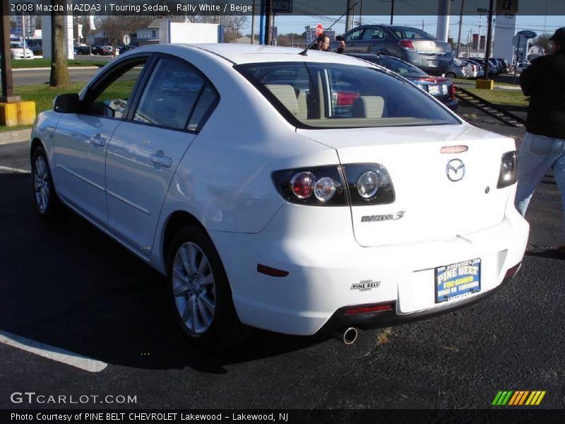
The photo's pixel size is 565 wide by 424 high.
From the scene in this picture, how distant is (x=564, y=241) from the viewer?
5.82 metres

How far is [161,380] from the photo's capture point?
3.22 metres

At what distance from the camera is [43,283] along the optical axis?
4.48m

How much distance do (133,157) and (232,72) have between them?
0.88 metres

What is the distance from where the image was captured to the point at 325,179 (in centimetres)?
284

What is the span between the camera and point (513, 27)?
65688 mm

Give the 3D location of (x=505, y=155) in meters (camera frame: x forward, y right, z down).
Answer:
(3.42, 1.21, -0.30)

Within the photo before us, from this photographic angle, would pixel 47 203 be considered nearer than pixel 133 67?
No

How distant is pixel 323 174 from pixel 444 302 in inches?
35.9

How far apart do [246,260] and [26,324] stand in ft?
5.54

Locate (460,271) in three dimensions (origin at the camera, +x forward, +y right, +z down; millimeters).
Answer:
(3137, 884, 296)

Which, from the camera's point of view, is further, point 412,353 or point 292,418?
point 412,353

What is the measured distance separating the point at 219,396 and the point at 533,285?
8.83ft

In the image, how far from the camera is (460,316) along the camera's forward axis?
4062 millimetres

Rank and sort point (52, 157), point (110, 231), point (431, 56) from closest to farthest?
point (110, 231) → point (52, 157) → point (431, 56)

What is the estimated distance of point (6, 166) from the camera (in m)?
8.49

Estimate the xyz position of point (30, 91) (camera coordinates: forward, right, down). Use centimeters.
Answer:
(1842, -735, -351)

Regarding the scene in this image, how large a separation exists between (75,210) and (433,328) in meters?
2.97

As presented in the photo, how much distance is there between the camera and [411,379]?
10.7 ft

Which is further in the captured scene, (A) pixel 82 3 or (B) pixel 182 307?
(A) pixel 82 3

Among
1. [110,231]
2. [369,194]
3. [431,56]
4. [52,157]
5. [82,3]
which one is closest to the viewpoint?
[369,194]

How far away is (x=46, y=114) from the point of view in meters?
5.73

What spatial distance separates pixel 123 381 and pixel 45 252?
2280 mm
